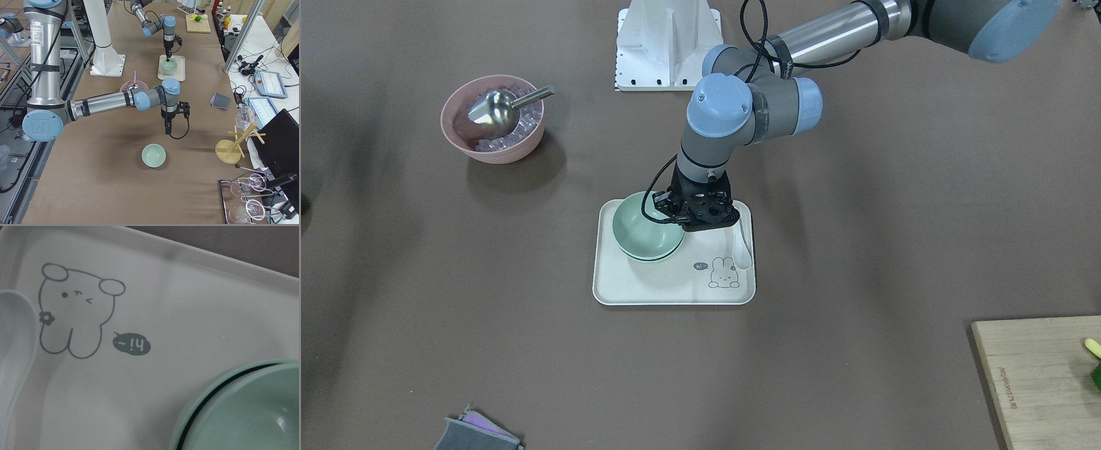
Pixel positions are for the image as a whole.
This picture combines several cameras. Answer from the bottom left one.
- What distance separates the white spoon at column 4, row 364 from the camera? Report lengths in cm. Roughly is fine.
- 19 centimetres
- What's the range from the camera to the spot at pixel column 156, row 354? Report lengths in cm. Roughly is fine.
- 21 centimetres
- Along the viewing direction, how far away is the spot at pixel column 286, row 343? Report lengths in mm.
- 224 millimetres
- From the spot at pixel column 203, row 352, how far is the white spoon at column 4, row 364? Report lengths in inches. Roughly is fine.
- 6 inches
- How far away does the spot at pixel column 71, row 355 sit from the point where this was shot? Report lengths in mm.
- 202 millimetres
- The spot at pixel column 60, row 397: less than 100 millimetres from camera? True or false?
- false
